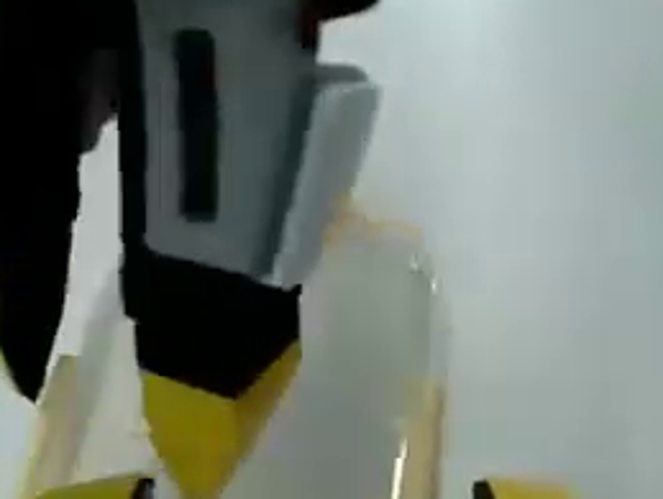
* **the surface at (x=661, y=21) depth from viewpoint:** 321 millimetres
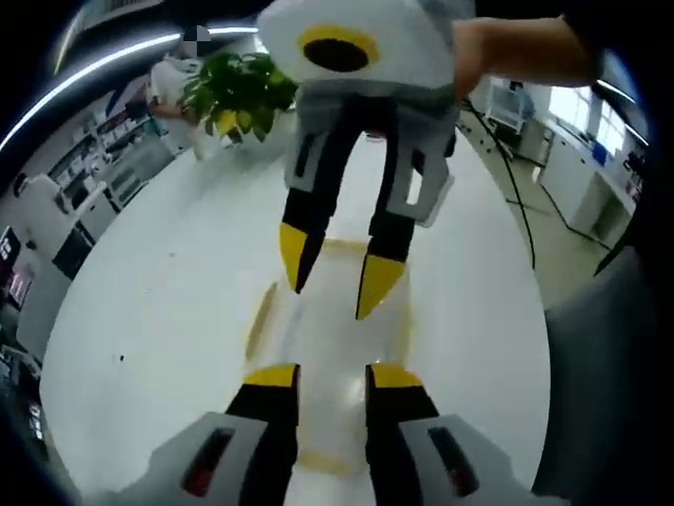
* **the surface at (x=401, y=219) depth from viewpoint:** 105 millimetres
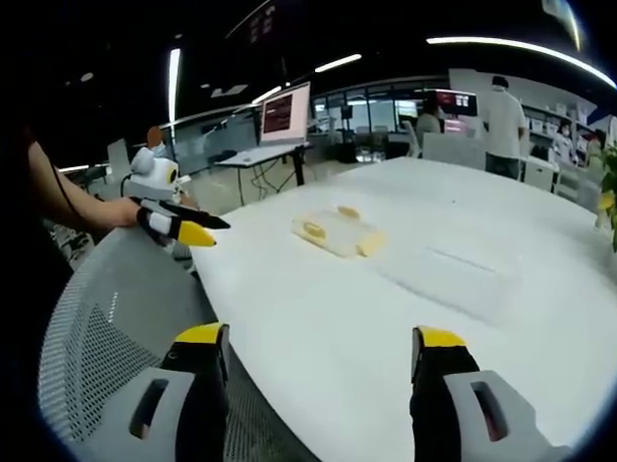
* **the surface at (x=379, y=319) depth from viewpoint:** 225 millimetres
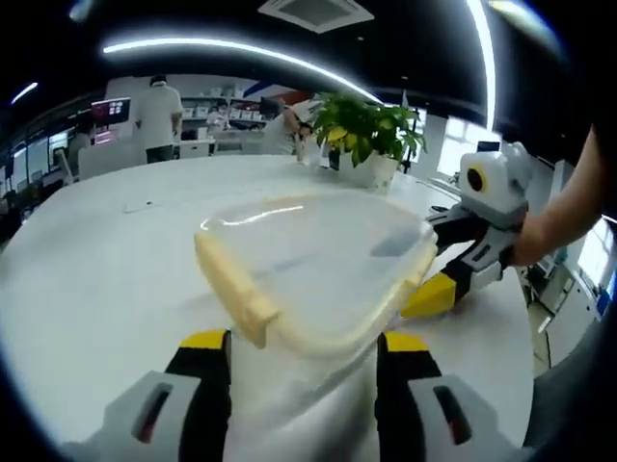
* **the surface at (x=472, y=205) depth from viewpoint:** 163 millimetres
